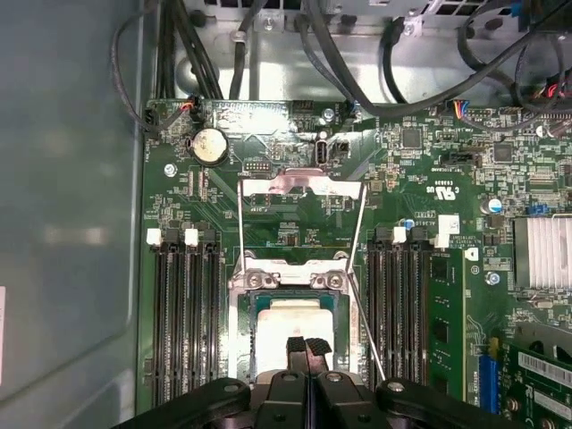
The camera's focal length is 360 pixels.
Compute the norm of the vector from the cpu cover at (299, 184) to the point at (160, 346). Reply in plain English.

The straight-line distance between the cpu cover at (299, 184) and the point at (160, 346) is 124 millimetres.

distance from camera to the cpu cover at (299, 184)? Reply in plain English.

The cpu cover at (299, 184) has a depth from the camera of 168 millimetres.

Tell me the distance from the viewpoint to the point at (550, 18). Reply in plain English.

From where the picture was taken, the point at (550, 18) is about 168 millimetres away.

